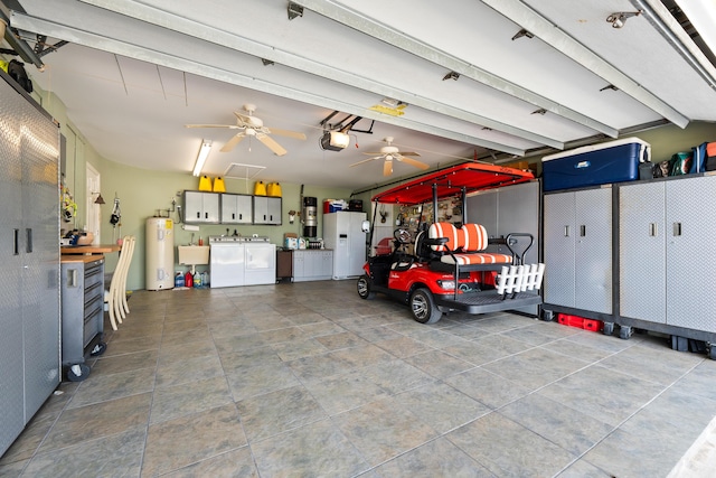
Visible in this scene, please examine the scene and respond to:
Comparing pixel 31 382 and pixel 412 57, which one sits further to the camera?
pixel 412 57

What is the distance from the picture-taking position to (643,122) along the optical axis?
4227 mm

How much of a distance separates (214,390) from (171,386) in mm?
397

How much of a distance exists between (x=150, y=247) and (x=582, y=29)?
8745 mm

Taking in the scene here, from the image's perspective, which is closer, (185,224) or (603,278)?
(603,278)

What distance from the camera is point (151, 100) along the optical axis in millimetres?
3834

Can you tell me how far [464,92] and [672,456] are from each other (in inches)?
137

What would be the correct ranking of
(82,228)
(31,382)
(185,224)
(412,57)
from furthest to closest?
(185,224) > (82,228) > (412,57) > (31,382)

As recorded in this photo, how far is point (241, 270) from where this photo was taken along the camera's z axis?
820 cm

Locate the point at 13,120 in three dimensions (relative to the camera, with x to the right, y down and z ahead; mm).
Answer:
(-2124, -732, 1854)

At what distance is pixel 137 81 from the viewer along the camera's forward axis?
3371 millimetres

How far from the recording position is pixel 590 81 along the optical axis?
3.14 metres

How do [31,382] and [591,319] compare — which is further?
[591,319]

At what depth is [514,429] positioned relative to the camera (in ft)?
6.68

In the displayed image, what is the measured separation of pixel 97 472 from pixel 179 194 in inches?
315

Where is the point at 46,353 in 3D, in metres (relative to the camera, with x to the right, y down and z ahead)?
(-2.36, 0.87, 2.28)

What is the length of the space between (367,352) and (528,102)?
3.49 metres

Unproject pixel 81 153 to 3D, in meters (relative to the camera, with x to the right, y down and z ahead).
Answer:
(-4.73, -1.45, 5.12)

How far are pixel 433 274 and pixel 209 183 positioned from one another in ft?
22.6

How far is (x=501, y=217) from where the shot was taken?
5664 millimetres

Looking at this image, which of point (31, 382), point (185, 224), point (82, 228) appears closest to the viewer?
point (31, 382)

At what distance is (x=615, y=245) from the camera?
4.23 m

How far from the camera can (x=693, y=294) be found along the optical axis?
3.57 metres
